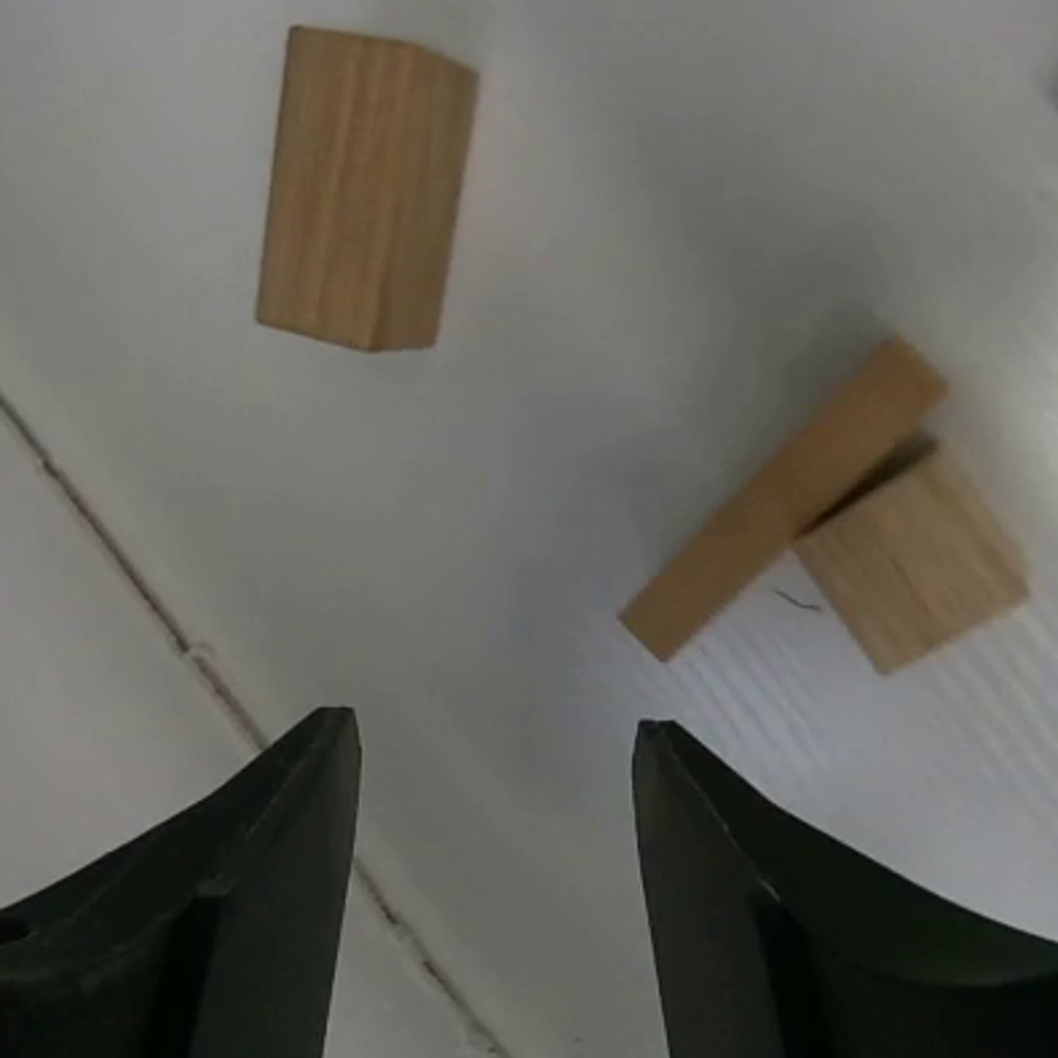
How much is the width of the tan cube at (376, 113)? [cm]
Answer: 3.8 cm
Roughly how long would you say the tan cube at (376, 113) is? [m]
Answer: 0.057 m
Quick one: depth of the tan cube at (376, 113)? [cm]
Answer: 20.2 cm
